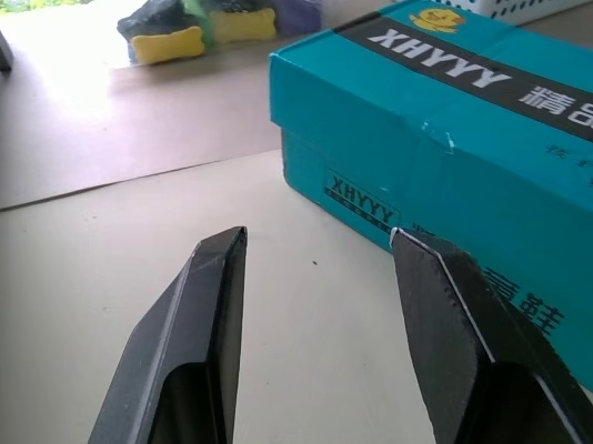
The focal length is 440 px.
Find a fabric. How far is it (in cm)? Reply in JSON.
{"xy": [243, 26], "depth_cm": 42.4}
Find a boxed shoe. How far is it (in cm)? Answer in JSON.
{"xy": [463, 127], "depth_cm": 18.3}
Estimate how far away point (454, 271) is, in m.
0.073
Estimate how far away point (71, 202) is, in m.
0.298
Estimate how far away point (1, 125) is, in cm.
36.6
